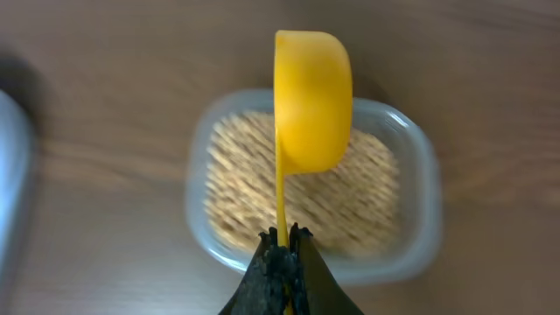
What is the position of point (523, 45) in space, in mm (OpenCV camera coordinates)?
(277, -124, 316)

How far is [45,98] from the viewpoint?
250 mm

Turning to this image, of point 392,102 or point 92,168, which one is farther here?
point 392,102

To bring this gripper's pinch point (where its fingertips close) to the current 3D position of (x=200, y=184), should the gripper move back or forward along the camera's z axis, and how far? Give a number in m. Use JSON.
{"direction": "forward", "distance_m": 0.086}

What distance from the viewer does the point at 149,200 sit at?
0.241m

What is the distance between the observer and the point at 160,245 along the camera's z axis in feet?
0.771

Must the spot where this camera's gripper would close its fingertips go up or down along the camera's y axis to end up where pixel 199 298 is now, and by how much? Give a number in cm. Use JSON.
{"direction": "down", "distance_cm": 8.1}

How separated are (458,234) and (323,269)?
252mm

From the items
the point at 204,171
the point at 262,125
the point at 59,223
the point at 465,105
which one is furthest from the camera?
the point at 465,105

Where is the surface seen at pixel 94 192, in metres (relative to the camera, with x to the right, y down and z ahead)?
(-0.155, 0.030, 0.238)

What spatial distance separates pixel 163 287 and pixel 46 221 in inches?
4.32

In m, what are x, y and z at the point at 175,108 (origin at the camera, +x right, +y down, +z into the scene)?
(-0.093, -0.043, 0.260)

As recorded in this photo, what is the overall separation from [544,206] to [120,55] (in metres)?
0.436

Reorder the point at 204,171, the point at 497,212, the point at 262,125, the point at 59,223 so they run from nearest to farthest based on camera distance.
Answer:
the point at 204,171 → the point at 262,125 → the point at 59,223 → the point at 497,212

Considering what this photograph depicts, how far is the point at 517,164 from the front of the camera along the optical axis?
0.933ft

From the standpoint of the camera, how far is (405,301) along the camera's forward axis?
24.4 cm

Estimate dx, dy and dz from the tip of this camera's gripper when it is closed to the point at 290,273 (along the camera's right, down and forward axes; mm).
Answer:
(3, -5, -22)

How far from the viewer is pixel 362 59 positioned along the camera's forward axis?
291 mm

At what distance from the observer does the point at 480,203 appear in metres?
0.270

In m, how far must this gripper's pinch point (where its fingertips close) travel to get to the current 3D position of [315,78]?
0.066

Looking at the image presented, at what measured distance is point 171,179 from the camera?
247mm

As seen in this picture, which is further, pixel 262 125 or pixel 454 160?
pixel 454 160

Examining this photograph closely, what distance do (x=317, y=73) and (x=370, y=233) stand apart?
15.0cm

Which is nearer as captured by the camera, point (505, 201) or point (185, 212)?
point (185, 212)

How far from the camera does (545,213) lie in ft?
0.903

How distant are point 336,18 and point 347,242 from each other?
0.227m

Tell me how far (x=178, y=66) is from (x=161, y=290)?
0.198 m
